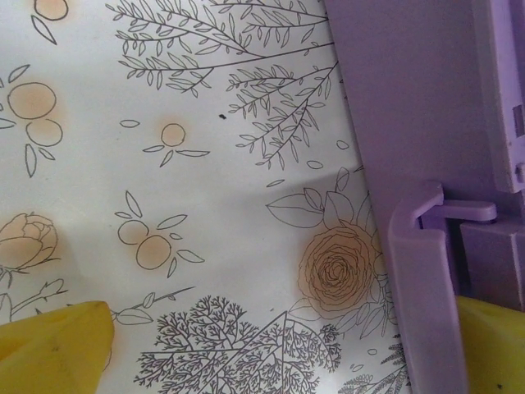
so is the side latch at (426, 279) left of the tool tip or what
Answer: No.
